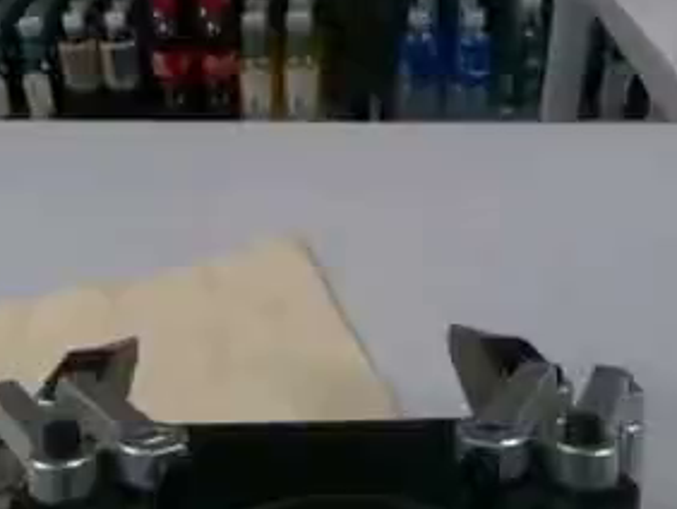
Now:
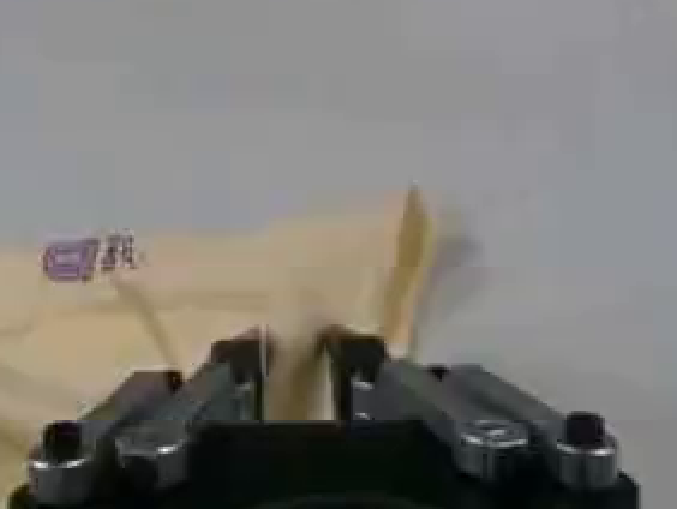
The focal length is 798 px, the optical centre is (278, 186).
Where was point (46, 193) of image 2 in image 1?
out of view
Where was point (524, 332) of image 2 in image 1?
out of view
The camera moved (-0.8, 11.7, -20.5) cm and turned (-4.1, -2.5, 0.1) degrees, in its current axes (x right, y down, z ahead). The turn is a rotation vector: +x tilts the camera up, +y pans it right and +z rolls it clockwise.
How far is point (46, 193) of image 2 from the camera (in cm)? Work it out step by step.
In image 1: out of view, so can't triangulate
Depth ≈ 42.6 cm
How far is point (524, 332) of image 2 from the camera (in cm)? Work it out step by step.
In image 1: out of view, so can't triangulate
Depth ≈ 32.2 cm
